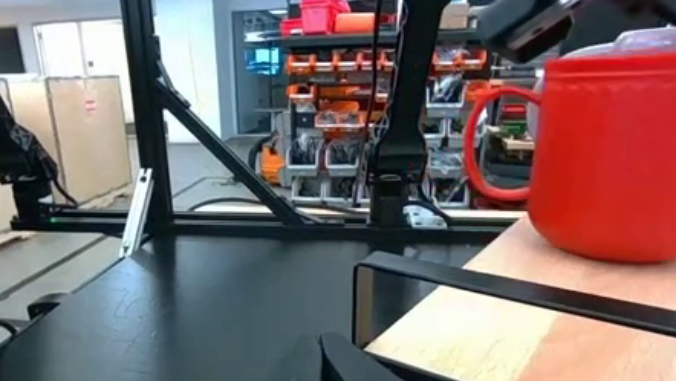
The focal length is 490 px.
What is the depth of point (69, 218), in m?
0.82
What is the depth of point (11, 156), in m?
0.75
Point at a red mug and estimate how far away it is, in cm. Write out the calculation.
Position in the image: (644, 135)
Edges: (607, 57), (619, 260)
Apparent size = √((619 − 607)² + (260 − 57)²) = 203 px
Physical size ≈ 9.6 cm
Depth = focal length × physical size ÷ apparent size = 490 × 9.6 ÷ 203 = 23.2 cm
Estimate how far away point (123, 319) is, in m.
0.52
